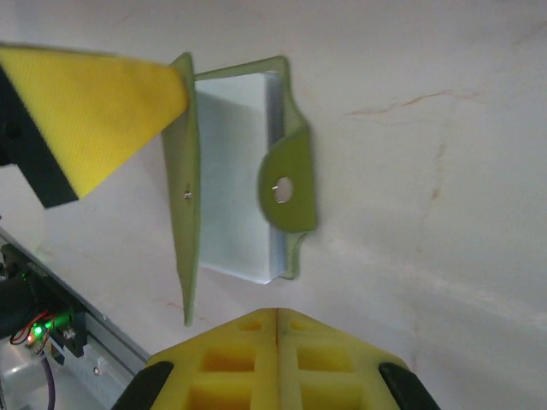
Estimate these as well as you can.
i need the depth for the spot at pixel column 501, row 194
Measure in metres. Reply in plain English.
Relative to the camera, the spot at pixel column 501, row 194 sits at a depth of 0.110m.
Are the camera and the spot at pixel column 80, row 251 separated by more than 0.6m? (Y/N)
N
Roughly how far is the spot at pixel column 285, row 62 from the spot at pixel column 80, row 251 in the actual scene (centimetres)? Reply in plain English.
The spot at pixel column 285, row 62 and the spot at pixel column 80, row 251 sit about 27.9cm from each other.
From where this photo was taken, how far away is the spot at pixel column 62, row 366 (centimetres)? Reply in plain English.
The spot at pixel column 62, row 366 has a depth from the camera of 42.6cm.
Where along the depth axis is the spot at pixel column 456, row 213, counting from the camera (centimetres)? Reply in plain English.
The distance from the camera to the spot at pixel column 456, row 213 is 11.9cm.
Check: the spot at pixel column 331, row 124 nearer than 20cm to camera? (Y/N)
Y
